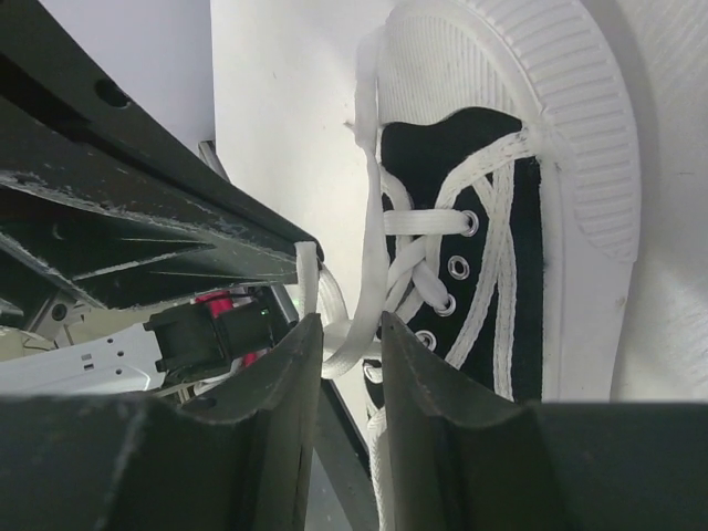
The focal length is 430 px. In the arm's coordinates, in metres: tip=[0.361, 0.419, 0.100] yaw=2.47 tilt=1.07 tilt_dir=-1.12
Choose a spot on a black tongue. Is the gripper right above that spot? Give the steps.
Black tongue: pixel (418, 154)
Where the gripper would land: (351, 322)
Gap right in the picture ≈ -0.018 m, ignoring height (the point only appears right of the landing spot because of the viewpoint)
Gap up in the picture ≈ 0.050 m
Picture right, in the arm's axes = (cos(yaw), sin(yaw)) = (cos(2.47), sin(2.47)) = (-0.783, 0.622)
Picture up, in the arm's axes = (-sin(yaw), cos(yaw)) = (-0.622, -0.783)
Move = gap right · picture right + gap up · picture up = -0.018 · (-0.783, 0.622) + 0.050 · (-0.622, -0.783) = (-0.017, -0.050) m
Goal = tip + move = (0.361, 0.419) + (-0.017, -0.050) = (0.344, 0.369) m
Distance to move = √((-0.017)² + (-0.050)²) = 0.053 m
Lined up (within 0.02 m)? 0.053 ≥ 0.02, so no
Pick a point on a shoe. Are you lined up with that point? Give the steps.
Shoe: pixel (502, 215)
Where the gripper would land: (351, 322)
Gap right in the picture ≈ 0.024 m
Gap up in the picture ≈ 0.040 m
Picture right, in the arm's axes = (cos(yaw), sin(yaw)) = (cos(2.47), sin(2.47)) = (-0.783, 0.622)
Picture up, in the arm's axes = (-sin(yaw), cos(yaw)) = (-0.622, -0.783)
Move = gap right · picture right + gap up · picture up = 0.024 · (-0.783, 0.622) + 0.040 · (-0.622, -0.783) = (-0.044, -0.016) m
Goal = tip + move = (0.361, 0.419) + (-0.044, -0.016) = (0.317, 0.403) m
Distance to move = √((-0.044)² + (-0.016)²) = 0.047 m
Lined up (within 0.02 m)? 0.047 ≥ 0.02, so no
